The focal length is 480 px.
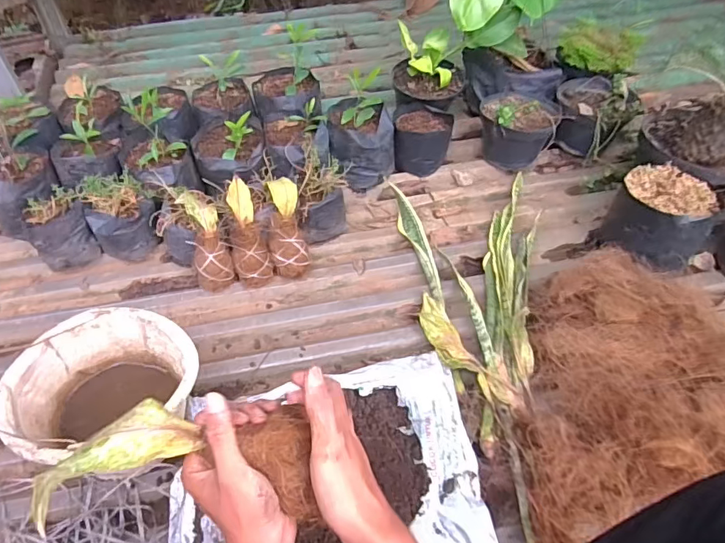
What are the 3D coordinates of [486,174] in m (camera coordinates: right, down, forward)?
(0.283, -0.228, 1.144)

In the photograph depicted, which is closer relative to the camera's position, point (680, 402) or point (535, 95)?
point (680, 402)

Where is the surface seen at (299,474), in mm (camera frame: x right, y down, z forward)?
(-48, 151, 363)

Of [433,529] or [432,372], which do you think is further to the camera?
[432,372]

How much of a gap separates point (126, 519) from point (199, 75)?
1.195 metres

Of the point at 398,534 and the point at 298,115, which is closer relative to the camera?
the point at 398,534

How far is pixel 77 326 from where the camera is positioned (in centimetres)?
67.1

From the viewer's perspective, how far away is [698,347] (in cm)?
76.6

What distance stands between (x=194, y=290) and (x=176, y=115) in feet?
1.291

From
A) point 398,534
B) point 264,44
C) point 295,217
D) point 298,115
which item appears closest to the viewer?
point 398,534

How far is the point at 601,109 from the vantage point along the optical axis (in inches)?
44.71

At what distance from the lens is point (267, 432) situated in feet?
1.226

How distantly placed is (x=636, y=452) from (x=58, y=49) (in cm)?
184.0

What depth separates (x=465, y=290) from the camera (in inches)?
35.72

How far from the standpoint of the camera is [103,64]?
4.345 ft

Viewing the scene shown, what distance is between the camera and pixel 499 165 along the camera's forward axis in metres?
1.137

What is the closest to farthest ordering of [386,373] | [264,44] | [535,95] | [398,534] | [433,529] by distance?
[398,534]
[433,529]
[386,373]
[535,95]
[264,44]

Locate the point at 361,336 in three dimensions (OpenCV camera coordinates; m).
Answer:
(-0.005, 0.114, 0.870)

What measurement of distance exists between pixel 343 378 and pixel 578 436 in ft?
1.066

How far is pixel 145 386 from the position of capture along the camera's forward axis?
889 millimetres

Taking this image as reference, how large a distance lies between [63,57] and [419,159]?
122.8 centimetres

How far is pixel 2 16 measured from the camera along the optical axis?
4.429 ft

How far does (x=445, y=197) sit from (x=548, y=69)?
417mm
